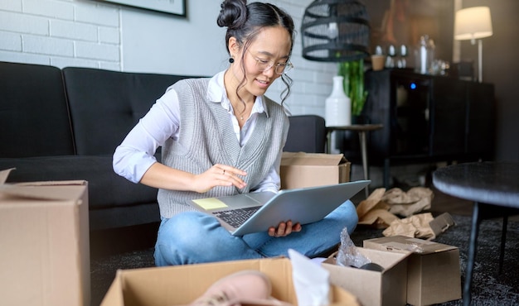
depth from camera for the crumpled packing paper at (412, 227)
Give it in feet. Approx. 8.0 ft.
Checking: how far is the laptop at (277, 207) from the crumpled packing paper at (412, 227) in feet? Approx. 3.5 ft.
